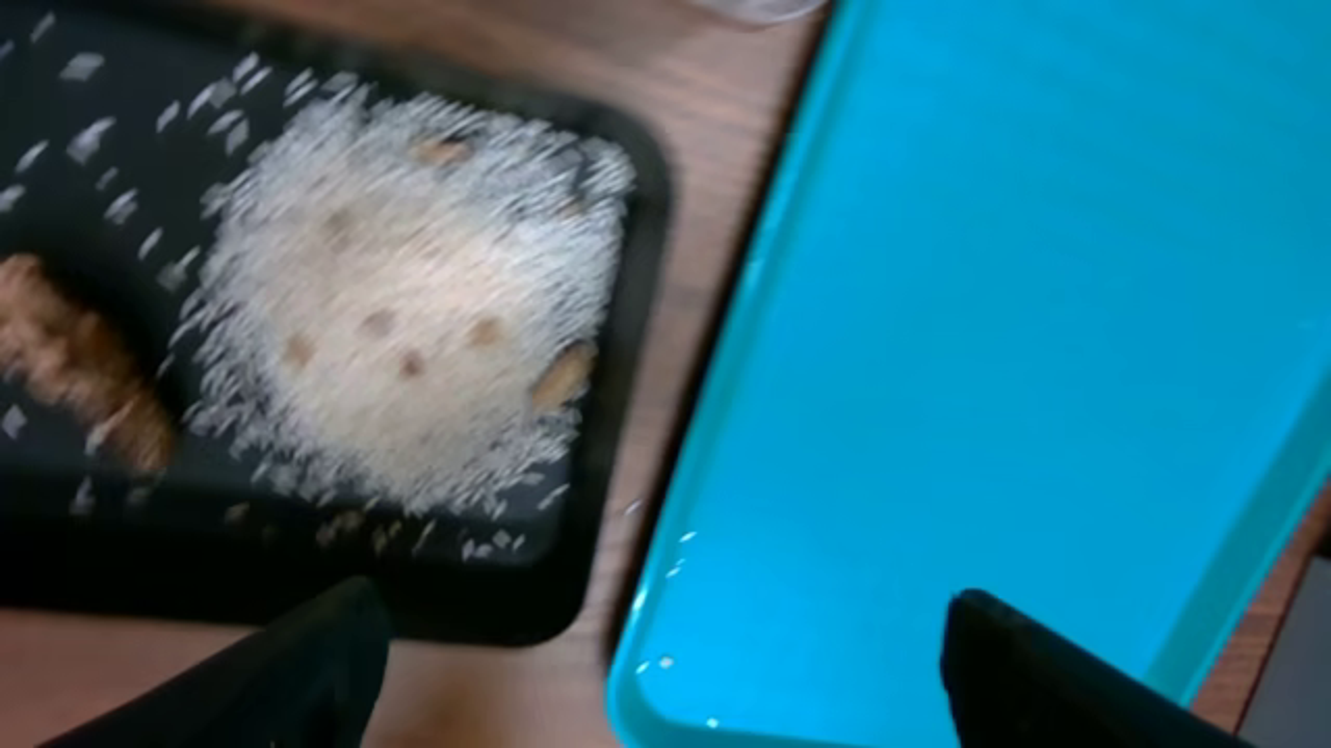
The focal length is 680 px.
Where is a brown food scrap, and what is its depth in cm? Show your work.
Location: (562, 383)
Edge pixels: (538, 411), (590, 346)
Size in pixels = √((590 − 538)² + (411 − 346)²) = 83 px
Physical size ≈ 3.1 cm
Depth = focal length × physical size ÷ size in pixels = 680 × 3.1 ÷ 83 = 25.4 cm
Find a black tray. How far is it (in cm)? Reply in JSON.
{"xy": [154, 557], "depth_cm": 23.7}
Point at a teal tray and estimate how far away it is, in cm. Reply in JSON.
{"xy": [1013, 414], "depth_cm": 29.0}
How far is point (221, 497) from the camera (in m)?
0.242
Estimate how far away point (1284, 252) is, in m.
0.288
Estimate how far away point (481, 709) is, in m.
0.293
